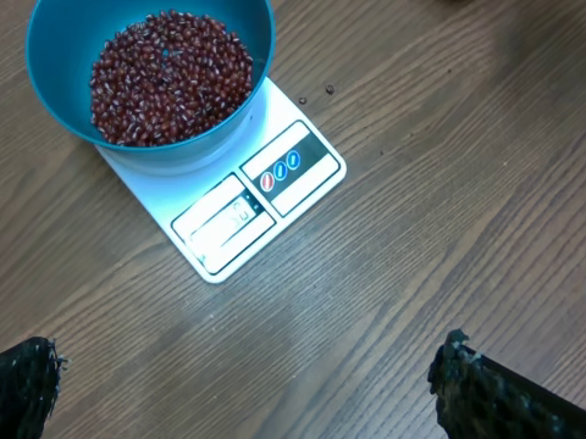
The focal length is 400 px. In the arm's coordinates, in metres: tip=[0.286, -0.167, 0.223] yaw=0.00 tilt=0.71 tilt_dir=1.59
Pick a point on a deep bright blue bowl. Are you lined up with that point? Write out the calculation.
Deep bright blue bowl: pixel (73, 24)
Where the gripper would land, going straight down: (253, 333)
Offset right in the image: about -0.138 m
Offset up in the image: about 0.226 m
Image right, in the arm's axes = (cos(yaw), sin(yaw)) = (cos(0.00), sin(0.00)) = (1.000, 0.000)
Image up, in the arm's axes = (-sin(yaw), cos(yaw)) = (0.000, 1.000)
Move = offset right * image right + offset up * image up = -0.138 * (1.000, 0.000) + 0.226 * (0.000, 1.000) = (-0.138, 0.226) m
New position = tip + move = (0.286, -0.167) + (-0.138, 0.226) = (0.148, 0.059) m
Distance to move = sqrt((-0.138)^2 + 0.226^2) = 0.265 m
Lined up (within 0.02 m)? 0.265 >= 0.02, so no
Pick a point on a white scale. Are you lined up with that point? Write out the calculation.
White scale: pixel (222, 196)
Where the gripper would land, going straight down: (253, 333)
Offset right in the image: about -0.026 m
Offset up in the image: about 0.109 m
Image right, in the arm's axes = (cos(yaw), sin(yaw)) = (cos(0.00), sin(0.00)) = (1.000, 0.000)
Image up, in the arm's axes = (-sin(yaw), cos(yaw)) = (0.000, 1.000)
Move = offset right * image right + offset up * image up = -0.026 * (1.000, 0.000) + 0.109 * (0.000, 1.000) = (-0.026, 0.109) m
New position = tip + move = (0.286, -0.167) + (-0.026, 0.109) = (0.260, -0.058) m
Distance to move = sqrt((-0.026)^2 + 0.109^2) = 0.112 m
Lined up (within 0.02 m)? 0.112 >= 0.02, so no
